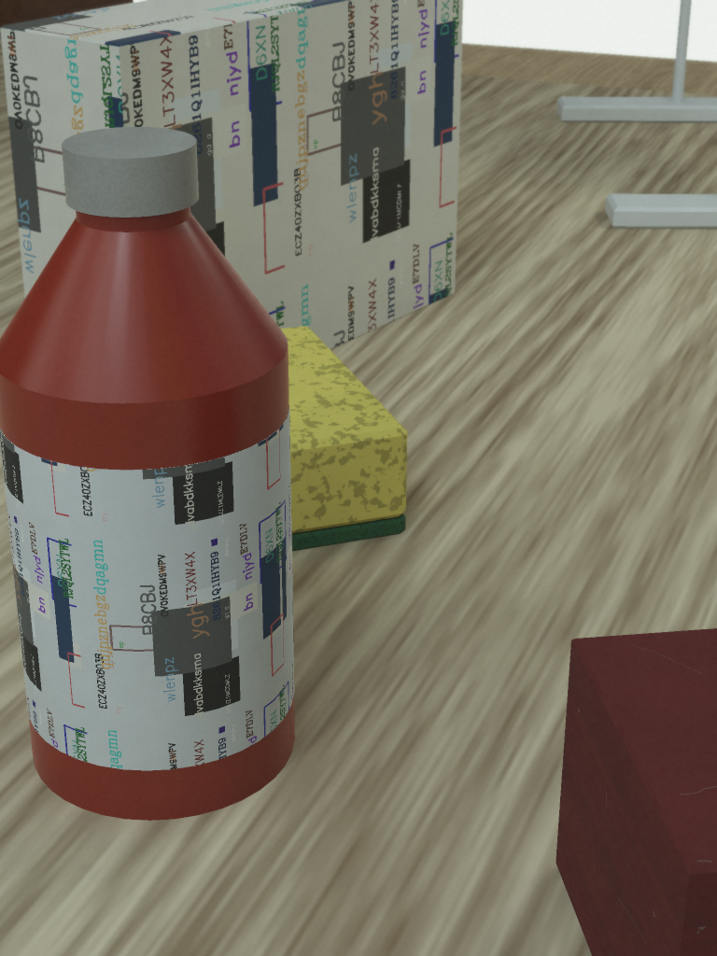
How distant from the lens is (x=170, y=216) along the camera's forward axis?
355 mm

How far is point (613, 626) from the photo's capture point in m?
0.480

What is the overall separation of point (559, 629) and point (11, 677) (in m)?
0.161

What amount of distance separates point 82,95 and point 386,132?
161mm

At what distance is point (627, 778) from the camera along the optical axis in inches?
12.41

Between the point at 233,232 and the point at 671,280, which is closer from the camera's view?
the point at 233,232

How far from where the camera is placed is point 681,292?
2.498 ft

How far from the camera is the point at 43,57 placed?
569 mm

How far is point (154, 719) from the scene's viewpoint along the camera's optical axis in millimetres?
382

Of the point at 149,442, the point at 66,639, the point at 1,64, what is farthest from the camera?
the point at 1,64

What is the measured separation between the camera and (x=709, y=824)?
29.3 centimetres

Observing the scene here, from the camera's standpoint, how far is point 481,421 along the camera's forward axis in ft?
2.036

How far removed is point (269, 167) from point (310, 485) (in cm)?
16.7

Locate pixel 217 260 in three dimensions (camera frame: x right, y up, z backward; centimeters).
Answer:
(-3.2, 5.0, -36.5)

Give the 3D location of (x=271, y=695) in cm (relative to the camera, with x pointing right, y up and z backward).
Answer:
(-2.2, -5.5, -39.9)

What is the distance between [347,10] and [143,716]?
1.172ft

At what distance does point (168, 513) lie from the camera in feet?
1.179

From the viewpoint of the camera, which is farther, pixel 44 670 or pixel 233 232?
pixel 233 232

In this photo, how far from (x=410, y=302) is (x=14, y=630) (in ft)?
1.015

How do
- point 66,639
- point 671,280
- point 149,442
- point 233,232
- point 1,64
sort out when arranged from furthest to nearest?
point 1,64 → point 671,280 → point 233,232 → point 66,639 → point 149,442

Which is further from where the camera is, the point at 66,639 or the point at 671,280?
the point at 671,280

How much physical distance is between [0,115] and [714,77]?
3.750 metres

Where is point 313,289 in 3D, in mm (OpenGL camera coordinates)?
(-19, 79, -668)
